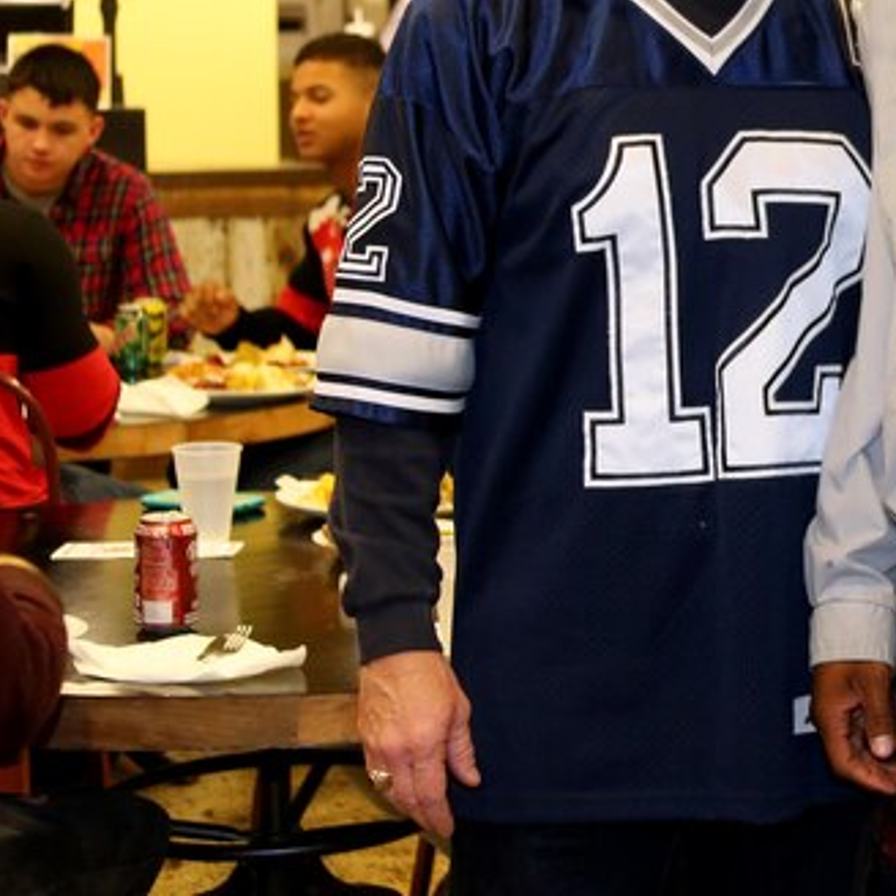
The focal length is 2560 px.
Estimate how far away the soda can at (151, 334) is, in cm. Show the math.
Opposite edges: (148, 297), (154, 377)
Physical size ≈ 16.4 cm
Apparent size = √((154 − 148)² + (377 − 297)²) = 80 px
Depth = focal length × physical size ÷ apparent size = 2560 × 16.4 ÷ 80 = 524.8 cm
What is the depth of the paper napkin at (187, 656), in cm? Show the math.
Opposite edges: (70, 659), (305, 659)
Physical size ≈ 25.1 cm
Apparent size = 305 − 70 = 235 px
Depth = focal length × physical size ÷ apparent size = 2560 × 25.1 ÷ 235 = 273.4 cm
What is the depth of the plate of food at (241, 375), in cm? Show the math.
Opposite edges: (169, 373), (311, 361)
Physical size ≈ 27.7 cm
Apparent size = √((311 − 169)² + (373 − 361)²) = 143 px
Depth = focal length × physical size ÷ apparent size = 2560 × 27.7 ÷ 143 = 495.9 cm
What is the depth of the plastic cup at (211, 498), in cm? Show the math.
Opposite edges: (207, 441), (207, 555)
Physical size ≈ 14.9 cm
Apparent size = 555 − 441 = 114 px
Depth = focal length × physical size ÷ apparent size = 2560 × 14.9 ÷ 114 = 334.6 cm
